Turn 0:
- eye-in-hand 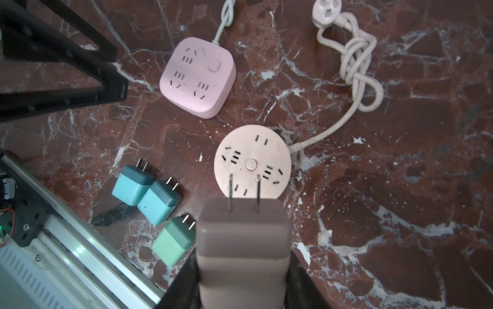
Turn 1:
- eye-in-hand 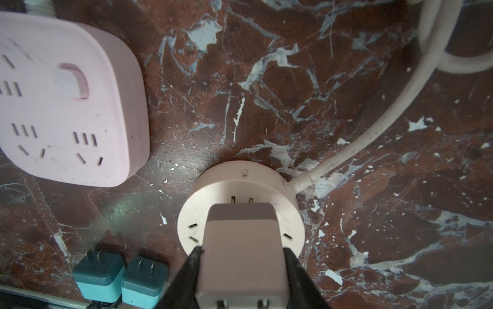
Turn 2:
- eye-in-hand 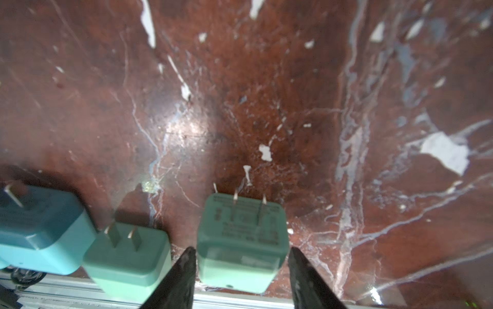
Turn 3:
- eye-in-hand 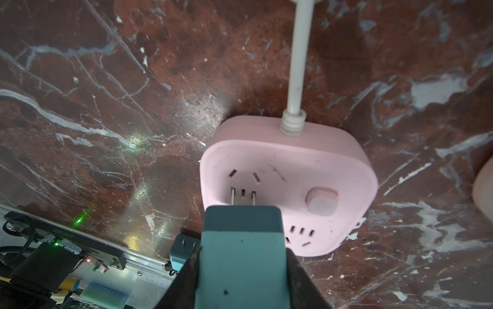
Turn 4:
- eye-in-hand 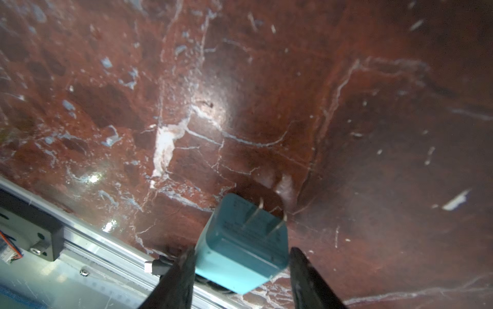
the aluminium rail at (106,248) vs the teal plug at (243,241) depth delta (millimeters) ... 86
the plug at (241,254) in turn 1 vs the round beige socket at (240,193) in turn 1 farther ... round beige socket
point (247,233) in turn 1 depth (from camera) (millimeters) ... 88
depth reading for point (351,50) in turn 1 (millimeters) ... 109
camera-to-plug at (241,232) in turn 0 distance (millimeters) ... 70
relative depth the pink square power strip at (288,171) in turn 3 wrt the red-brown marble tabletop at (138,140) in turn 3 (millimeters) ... -52
